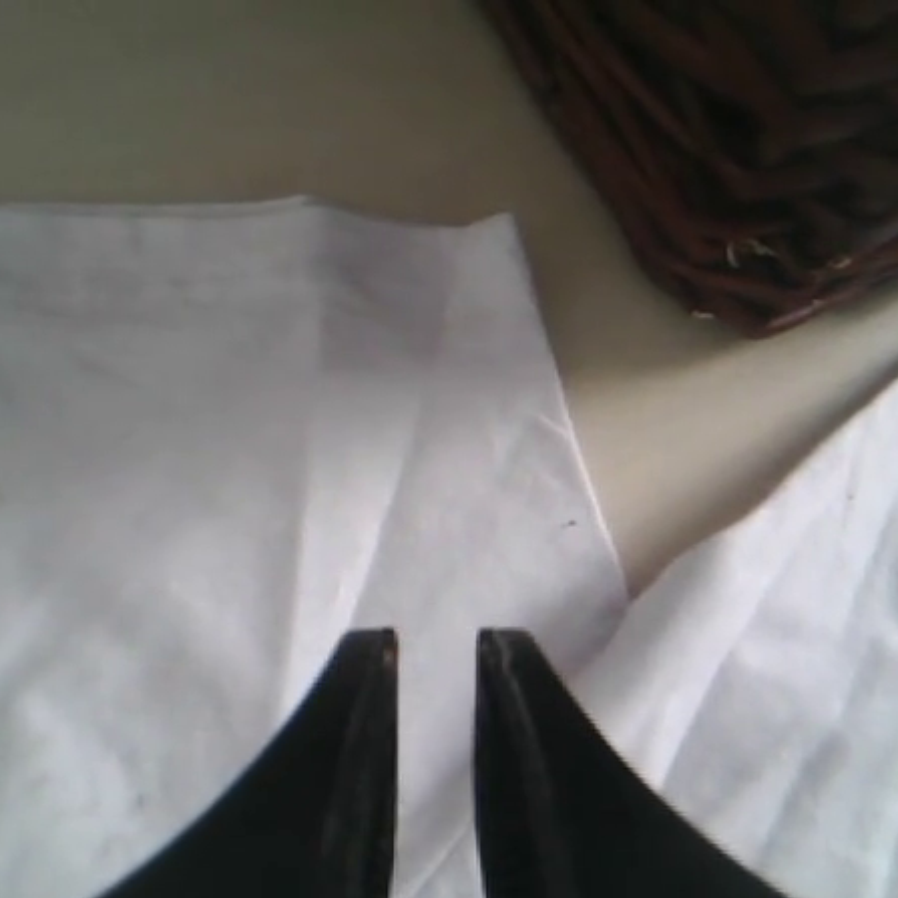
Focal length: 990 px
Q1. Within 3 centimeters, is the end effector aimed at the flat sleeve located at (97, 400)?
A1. No

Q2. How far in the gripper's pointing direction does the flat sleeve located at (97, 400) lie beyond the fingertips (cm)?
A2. 8.3 centimeters

